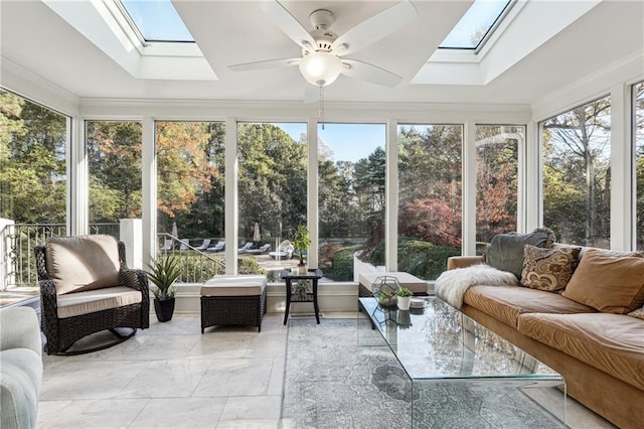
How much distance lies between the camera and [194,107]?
4148mm

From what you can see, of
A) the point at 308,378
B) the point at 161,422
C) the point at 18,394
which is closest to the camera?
the point at 18,394

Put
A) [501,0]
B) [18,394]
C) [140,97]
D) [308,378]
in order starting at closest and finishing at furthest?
1. [18,394]
2. [308,378]
3. [501,0]
4. [140,97]

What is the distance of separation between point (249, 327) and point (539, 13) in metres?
3.93

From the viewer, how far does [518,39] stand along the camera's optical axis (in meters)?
2.95

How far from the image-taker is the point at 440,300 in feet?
10.0

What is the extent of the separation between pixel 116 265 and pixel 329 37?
3059mm

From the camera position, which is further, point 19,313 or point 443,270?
point 443,270

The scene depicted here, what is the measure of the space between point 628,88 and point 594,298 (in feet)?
6.76

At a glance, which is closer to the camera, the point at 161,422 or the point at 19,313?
the point at 19,313

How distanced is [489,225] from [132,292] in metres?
4.30

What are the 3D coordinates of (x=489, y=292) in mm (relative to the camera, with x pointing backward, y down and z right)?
(-2971, 703, 1510)

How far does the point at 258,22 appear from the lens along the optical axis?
8.10 ft

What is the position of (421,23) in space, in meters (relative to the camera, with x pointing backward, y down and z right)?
(-2.49, -1.44, 0.75)

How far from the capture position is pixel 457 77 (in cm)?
360

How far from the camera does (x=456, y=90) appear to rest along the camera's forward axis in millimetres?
3742

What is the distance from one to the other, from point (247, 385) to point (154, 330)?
1691 millimetres

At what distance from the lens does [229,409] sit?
80.6 inches

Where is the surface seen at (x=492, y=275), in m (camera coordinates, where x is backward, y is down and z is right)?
(-3.30, 0.61, 1.71)

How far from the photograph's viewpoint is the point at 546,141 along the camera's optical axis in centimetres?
416

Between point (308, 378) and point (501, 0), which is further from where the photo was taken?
point (501, 0)

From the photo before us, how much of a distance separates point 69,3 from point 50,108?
1.80 metres

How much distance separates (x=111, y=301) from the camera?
303 centimetres
